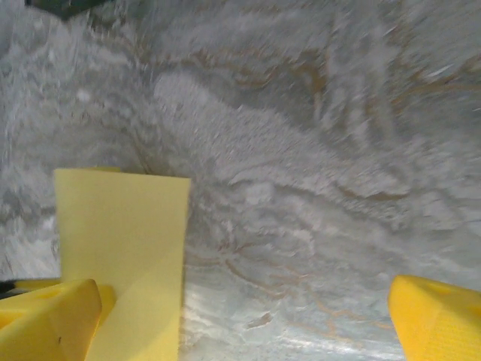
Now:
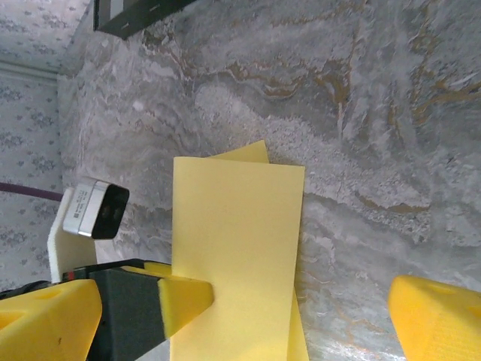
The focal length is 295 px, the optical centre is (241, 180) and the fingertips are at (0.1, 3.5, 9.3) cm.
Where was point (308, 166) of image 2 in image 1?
[284, 158]
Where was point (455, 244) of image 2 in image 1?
[432, 229]
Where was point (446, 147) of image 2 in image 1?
[423, 136]
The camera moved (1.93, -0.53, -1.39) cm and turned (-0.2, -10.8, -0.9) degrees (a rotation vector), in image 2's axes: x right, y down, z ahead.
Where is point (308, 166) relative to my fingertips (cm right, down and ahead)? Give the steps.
In image 1: (284, 158)
Lens distortion: small
Corrected for the turn = (284, 158) rotated by (0.2, 10.8, 0.9) degrees = (344, 157)
Disparity in x = 344 - 308 = 36 px
Pixels from centre = 344 - 241 = 103 px
Depth = (focal length * move right - pixels from centre * move ahead) / disparity = (295 * 1.93 - 103 * (-1.39)) / 36 = (569.35 - (-143.17)) / 36 = 712.52 / 36 = 19.8 cm
Right of the camera = (x - centre x) * depth / focal length = (308 - 241) * 19.8 / 295 = 4.5 cm
Down from the camera = (y - centre y) * depth / focal length = (166 - 180) * 19.8 / 295 = -0.9 cm
From the fingertips = (right, down, depth) - fingertips = (4.5, -0.9, 19.8) - (0.1, 3.5, 9.3) = (4.4, -4.4, 10.5) cm
Between the fingers? no
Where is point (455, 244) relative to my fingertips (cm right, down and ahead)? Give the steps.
In image 1: (432, 229)
Lens distortion: small
Corrected for the turn = (432, 229) rotated by (0.2, 10.8, 0.9) degrees = (522, 240)
Disparity in x = 522 - 455 = 67 px
Pixels from centre = 522 - 241 = 281 px
Depth = (focal length * move right - pixels from centre * move ahead) / disparity = (295 * 1.93 - 281 * (-1.39)) / 67 = (569.35 - (-390.59)) / 67 = 959.94 / 67 = 14.3 cm
Right of the camera = (x - centre x) * depth / focal length = (455 - 241) * 14.3 / 295 = 10.4 cm
Down from the camera = (y - centre y) * depth / focal length = (244 - 180) * 14.3 / 295 = 3.1 cm
From the fingertips = (right, down, depth) - fingertips = (10.4, 3.1, 14.3) - (0.1, 3.5, 9.3) = (10.3, -0.4, 5.0) cm
Between the fingers? no
